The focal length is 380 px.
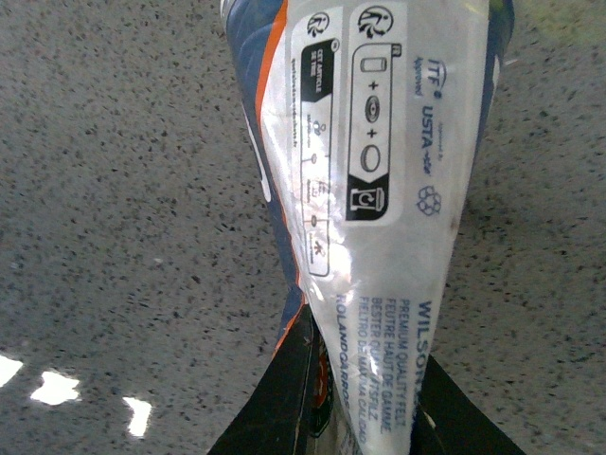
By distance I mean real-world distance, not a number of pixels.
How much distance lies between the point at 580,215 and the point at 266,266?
123 millimetres

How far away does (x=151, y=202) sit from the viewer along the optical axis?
0.164 meters

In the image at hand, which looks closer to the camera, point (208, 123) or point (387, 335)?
point (387, 335)

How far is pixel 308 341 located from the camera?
0.079m

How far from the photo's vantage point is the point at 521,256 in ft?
0.473

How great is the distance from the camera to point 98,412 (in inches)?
6.32

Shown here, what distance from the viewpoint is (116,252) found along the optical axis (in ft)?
0.539

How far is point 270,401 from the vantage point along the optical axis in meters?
0.065

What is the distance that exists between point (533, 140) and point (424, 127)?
0.375 feet

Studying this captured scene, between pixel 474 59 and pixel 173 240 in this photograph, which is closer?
pixel 474 59

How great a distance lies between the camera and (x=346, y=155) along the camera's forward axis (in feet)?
0.203

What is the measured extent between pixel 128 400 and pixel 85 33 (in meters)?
0.167

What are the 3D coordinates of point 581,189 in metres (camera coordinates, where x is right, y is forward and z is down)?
(0.107, 0.143, -0.016)

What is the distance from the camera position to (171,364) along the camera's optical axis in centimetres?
15.8

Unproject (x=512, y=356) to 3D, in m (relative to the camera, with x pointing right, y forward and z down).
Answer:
(0.079, 0.142, 0.047)

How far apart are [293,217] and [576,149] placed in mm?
134

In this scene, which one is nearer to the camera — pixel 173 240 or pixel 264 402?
pixel 264 402

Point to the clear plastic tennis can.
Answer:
(369,171)
